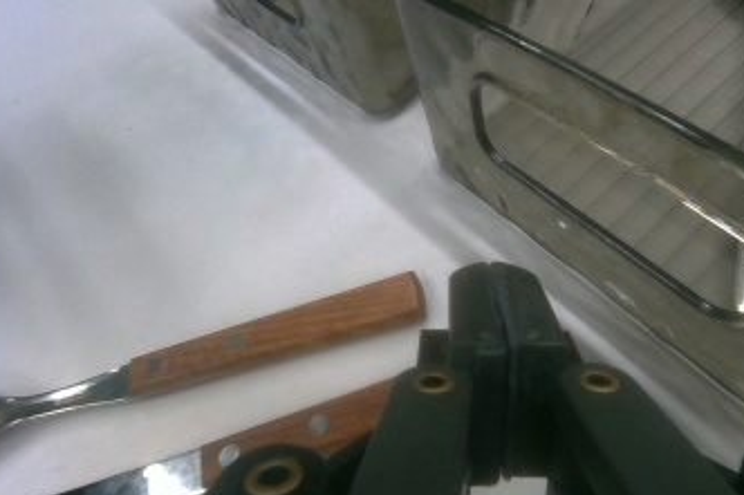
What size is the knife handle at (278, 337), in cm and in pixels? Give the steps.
Actual size ≈ 9.5 cm
Opposite edges: (130, 384), (419, 293)
Size in the image = √((419 - 130)² + (384 - 293)²) = 303 px
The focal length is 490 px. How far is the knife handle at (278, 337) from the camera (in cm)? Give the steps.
Depth = focal length × actual size / size in the image = 490 × 9.5 / 303 = 15.4 cm
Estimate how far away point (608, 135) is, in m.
0.10
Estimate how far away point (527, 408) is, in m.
0.07
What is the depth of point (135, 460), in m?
0.15
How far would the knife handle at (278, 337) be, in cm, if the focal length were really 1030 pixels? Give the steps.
Depth = focal length × actual size / size in the image = 1030 × 9.5 / 303 = 32.3 cm
